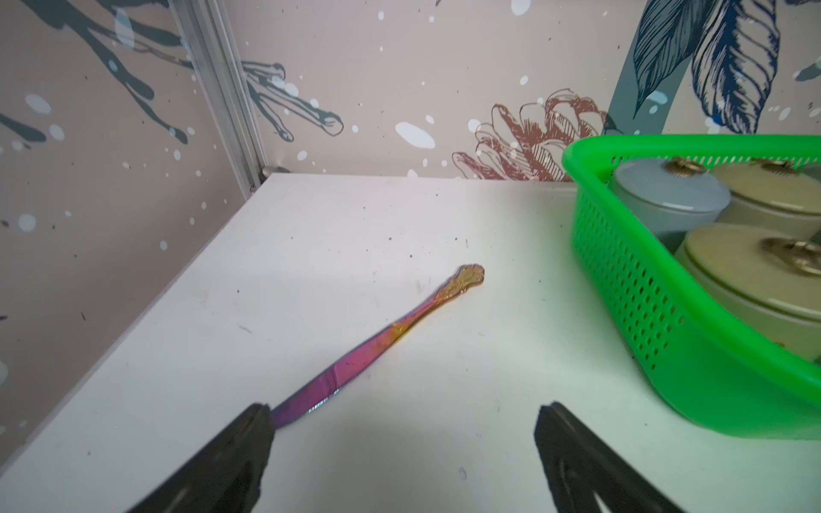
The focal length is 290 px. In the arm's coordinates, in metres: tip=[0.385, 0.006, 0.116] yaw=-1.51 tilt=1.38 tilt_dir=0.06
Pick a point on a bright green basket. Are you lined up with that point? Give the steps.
Bright green basket: pixel (742, 387)
Going straight down, the gripper lands at: (406, 507)
Offset right in the picture ≈ 0.169 m
Offset up in the picture ≈ 0.031 m
Picture right, in the arm's axes = (cos(yaw), sin(yaw)) = (cos(-1.51), sin(-1.51)) = (0.061, -0.998)
Picture up, in the arm's axes = (-sin(yaw), cos(yaw)) = (0.998, 0.061)
Move = offset right * picture right + offset up * picture up = 0.169 * (0.061, -0.998) + 0.031 * (0.998, 0.061) = (0.041, -0.167) m
Goal = tip + move = (0.385, 0.006) + (0.041, -0.167) = (0.426, -0.161) m
Length of the move = sqrt(0.041^2 + (-0.167)^2) = 0.172 m
Lined up (within 0.02 m)? 0.172 >= 0.02, so no
